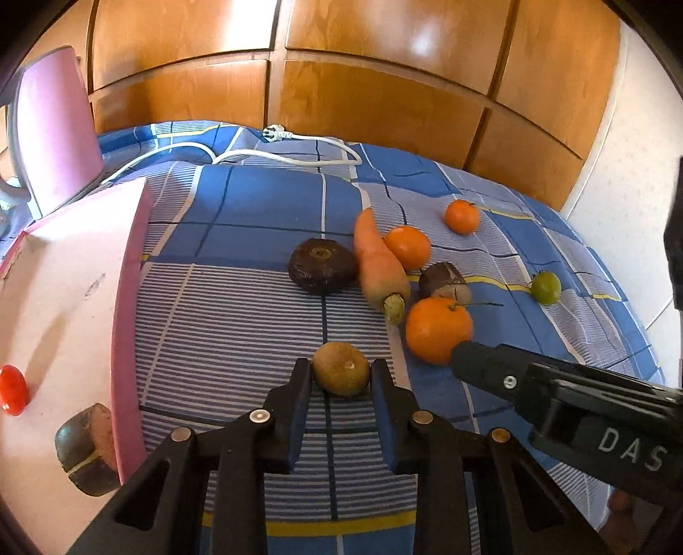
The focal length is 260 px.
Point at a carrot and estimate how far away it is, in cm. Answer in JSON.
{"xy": [378, 265], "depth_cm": 15.9}
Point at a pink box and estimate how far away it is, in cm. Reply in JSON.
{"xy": [128, 299], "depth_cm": 11.4}
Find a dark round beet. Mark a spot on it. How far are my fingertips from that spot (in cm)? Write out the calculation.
Where the fingertips would meet: pixel (338, 365), depth ~ 13.1 cm
Dark round beet: pixel (322, 266), depth ~ 15.7 cm
Forward = object depth - fingertip depth = 15.7 - 13.1 = 2.6 cm
Right of the fingertips ~ -0.9 cm
Down from the fingertips ~ -5.3 cm
Distance = sqrt(forward**2 + right**2 + down**2) = sqrt(2.6**2 + (-0.9)**2 + (-5.3)**2) = 6.0 cm
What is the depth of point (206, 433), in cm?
7.1
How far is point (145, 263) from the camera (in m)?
0.156
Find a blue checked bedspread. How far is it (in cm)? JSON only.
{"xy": [265, 205], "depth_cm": 21.8}
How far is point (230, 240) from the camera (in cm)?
18.7
